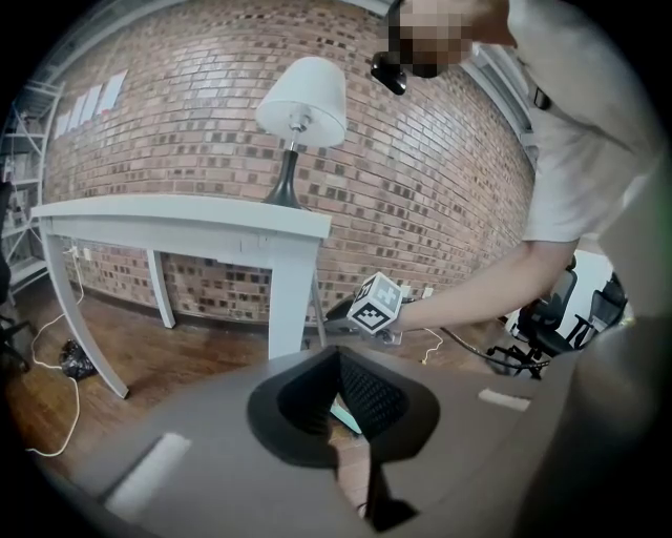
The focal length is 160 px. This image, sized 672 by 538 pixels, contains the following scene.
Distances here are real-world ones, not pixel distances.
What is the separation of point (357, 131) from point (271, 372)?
0.923 metres

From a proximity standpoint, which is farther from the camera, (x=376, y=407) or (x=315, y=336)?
(x=315, y=336)

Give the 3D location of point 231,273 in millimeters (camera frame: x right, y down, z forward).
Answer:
(-530, 29, 726)

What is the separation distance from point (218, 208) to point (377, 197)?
0.797m

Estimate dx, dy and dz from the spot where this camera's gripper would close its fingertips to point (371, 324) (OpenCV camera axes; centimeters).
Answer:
(5.7, 4.9, 16.5)

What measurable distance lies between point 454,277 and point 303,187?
1.341m

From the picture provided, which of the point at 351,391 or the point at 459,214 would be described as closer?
the point at 351,391

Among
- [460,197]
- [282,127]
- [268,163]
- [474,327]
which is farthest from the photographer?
[474,327]

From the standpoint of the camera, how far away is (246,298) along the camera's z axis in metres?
0.793

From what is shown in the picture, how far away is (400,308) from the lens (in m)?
0.264

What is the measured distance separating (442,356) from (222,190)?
1.726m

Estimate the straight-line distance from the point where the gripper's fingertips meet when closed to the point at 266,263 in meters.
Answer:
0.126

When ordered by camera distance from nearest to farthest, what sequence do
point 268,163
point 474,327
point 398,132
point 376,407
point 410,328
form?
point 376,407 < point 410,328 < point 268,163 < point 398,132 < point 474,327

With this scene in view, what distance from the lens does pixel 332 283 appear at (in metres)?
0.888

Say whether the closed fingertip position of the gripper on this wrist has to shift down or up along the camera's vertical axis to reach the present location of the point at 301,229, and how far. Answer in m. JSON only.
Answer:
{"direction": "up", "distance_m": 0.090}

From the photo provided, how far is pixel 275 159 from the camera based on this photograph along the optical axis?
60.0cm

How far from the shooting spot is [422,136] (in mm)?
699

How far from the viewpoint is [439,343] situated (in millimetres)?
1132

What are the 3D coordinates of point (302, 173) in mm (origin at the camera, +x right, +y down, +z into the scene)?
(-147, -429, 653)

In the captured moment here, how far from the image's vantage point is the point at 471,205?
0.961 metres

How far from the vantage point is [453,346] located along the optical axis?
1.104 m

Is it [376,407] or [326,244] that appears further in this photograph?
[326,244]

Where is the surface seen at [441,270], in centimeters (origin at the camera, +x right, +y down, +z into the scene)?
(82.0, 2.0, 109.1)

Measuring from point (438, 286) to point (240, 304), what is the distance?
139.9 centimetres

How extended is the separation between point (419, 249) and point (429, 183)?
0.424 metres

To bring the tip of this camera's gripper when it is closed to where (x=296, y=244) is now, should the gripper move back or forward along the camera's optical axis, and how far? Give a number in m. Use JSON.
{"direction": "forward", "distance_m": 0.066}

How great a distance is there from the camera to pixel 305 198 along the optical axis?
0.695 m
